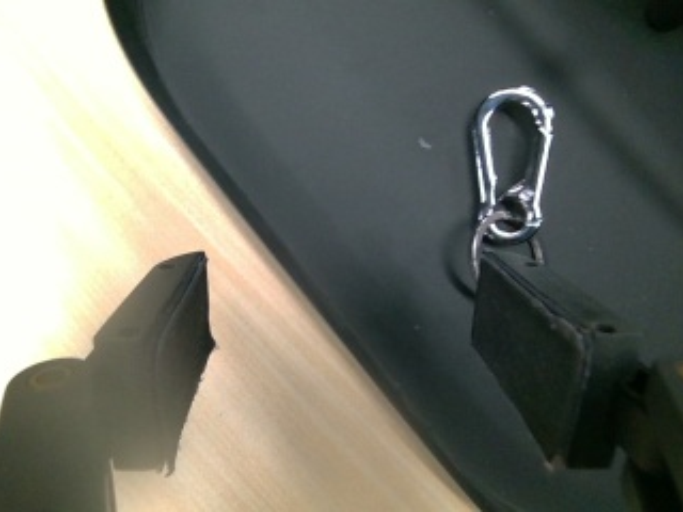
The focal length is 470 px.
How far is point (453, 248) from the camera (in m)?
0.152
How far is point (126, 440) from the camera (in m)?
0.069
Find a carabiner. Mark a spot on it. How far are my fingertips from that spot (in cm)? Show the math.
Where the fingertips would meet: pixel (339, 282), depth ≈ 11.2 cm
Carabiner: pixel (521, 199), depth ≈ 14.8 cm
Ahead = object depth - fingertip depth = 14.8 - 11.2 = 3.6 cm
Right of the fingertips ≈ 6.1 cm
Down from the fingertips ≈ -2.4 cm
Straight-line distance = √(ahead² + right² + down²) = √(3.6² + 6.1² + (-2.4)²) = 7.5 cm
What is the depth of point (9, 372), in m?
0.159
